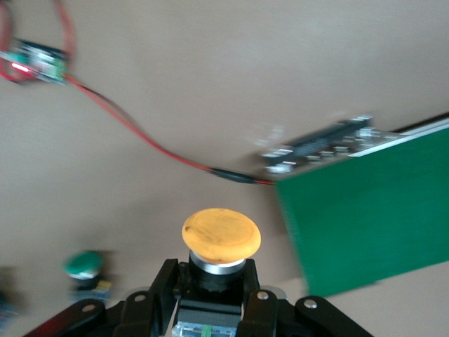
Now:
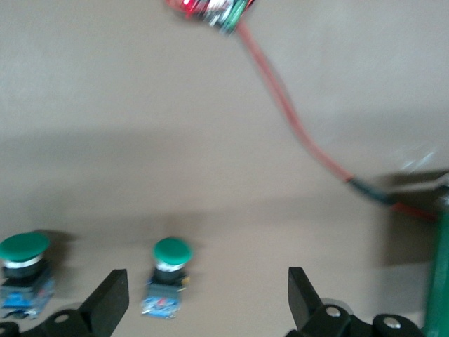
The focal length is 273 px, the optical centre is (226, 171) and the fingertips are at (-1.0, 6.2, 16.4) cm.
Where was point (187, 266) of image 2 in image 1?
[104, 270]
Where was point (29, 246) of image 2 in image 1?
out of view
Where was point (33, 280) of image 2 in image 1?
out of view
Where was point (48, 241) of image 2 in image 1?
out of view
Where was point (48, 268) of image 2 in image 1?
[3, 297]
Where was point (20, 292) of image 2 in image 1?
out of view
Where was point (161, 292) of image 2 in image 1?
[86, 296]
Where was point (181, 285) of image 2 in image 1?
[98, 288]
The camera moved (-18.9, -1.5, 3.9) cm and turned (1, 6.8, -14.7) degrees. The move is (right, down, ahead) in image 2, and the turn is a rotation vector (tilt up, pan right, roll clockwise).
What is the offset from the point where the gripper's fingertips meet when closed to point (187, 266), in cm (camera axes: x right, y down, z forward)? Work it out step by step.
Same point in image 1: (104, 270)
Lens distortion: small
Corrected for the turn = (104, 270) rotated by (-1, -6.8, 14.7) degrees = (38, 241)
Parallax in x = 38 - 187 = -149 px
Pixels from centre = 38 - 226 = -188 px
Depth = (focal length · move right - pixels from centre · move ahead) / parallax = (273 · (-18.9) - (-188) · 3.9) / (-149) = (-5159.7 - (-733.2)) / (-149) = -4426.5 / (-149) = 29.7 cm
Right of the camera = (x - centre x) · depth / focal length = (187 - 226) · 29.7 / 273 = -4.2 cm
Down from the camera = (y - centre y) · depth / focal length = (266 - 171) · 29.7 / 273 = 10.3 cm
From the fingertips = (right, down, depth) - fingertips = (-4.2, 10.3, 29.7) - (-1.0, 6.2, 16.4) = (-3.2, 4.1, 13.3) cm
Between the fingers? no
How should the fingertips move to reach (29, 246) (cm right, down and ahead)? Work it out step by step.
Same point in image 1: out of view, so can't triangulate
Depth ≈ 25.6 cm
Right of the camera ≈ -18.7 cm
Down from the camera ≈ 7.1 cm
From the fingertips = (right, down, depth) - fingertips = (-18.7, 7.1, 25.6) - (-1.0, 6.2, 16.4) = (-17.7, 0.9, 9.2) cm
Between the fingers? no
